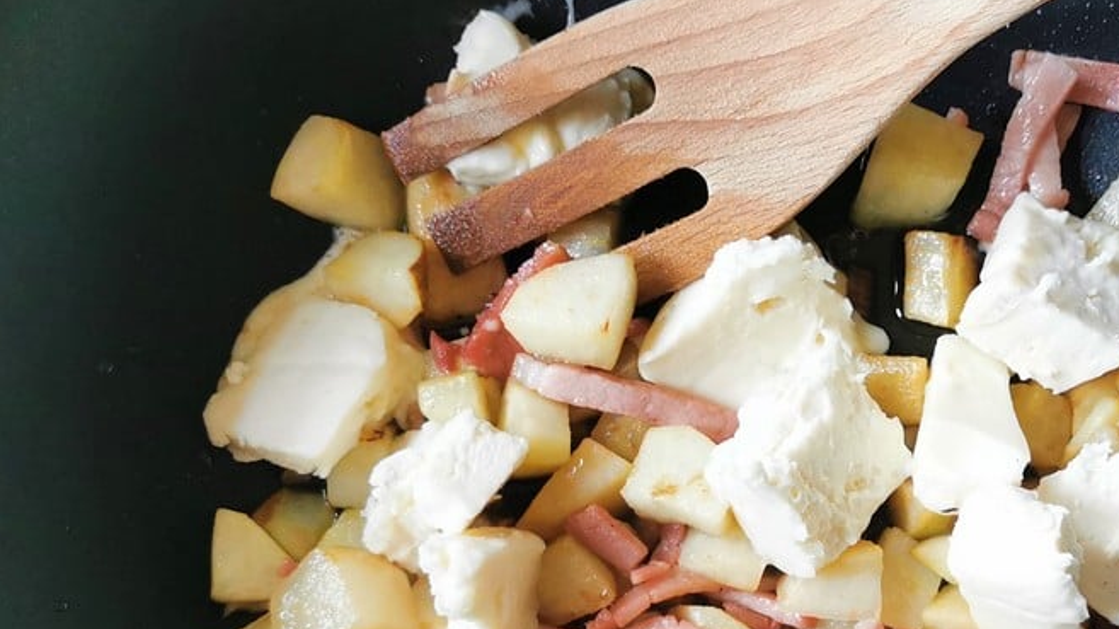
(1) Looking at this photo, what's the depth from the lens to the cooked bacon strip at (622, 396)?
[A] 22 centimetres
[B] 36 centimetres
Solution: [B] 36 centimetres
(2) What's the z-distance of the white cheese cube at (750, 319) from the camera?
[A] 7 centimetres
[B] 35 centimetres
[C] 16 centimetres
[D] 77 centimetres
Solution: [B] 35 centimetres
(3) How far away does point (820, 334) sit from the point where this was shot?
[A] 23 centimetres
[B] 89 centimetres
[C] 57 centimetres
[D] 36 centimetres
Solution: [D] 36 centimetres
